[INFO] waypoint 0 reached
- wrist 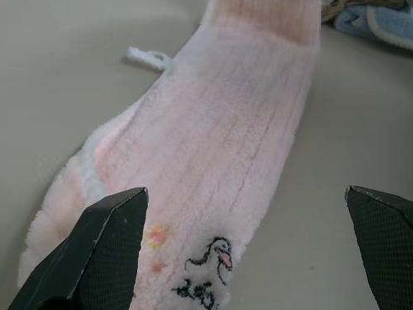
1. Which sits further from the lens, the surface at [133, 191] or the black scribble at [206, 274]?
black scribble at [206, 274]
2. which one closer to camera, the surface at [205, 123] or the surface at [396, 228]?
surface at [396, 228]
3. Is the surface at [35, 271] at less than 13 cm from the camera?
Yes
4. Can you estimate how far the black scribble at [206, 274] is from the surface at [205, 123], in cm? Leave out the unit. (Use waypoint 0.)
10.4
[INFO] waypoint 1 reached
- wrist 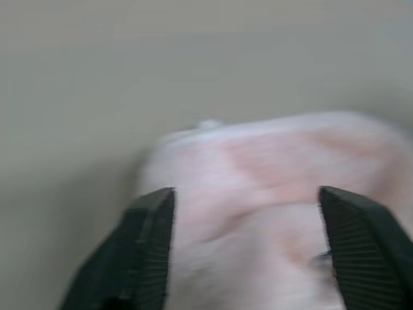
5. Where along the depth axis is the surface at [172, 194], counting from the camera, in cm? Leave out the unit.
10.0
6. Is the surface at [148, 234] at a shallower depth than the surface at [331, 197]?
Yes
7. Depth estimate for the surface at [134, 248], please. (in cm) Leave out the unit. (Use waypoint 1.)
6.6
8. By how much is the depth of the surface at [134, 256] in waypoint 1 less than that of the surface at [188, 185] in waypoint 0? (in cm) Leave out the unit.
11.7
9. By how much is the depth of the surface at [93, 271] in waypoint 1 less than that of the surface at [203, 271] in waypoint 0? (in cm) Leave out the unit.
8.6
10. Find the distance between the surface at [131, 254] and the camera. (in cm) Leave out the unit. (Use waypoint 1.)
6.5
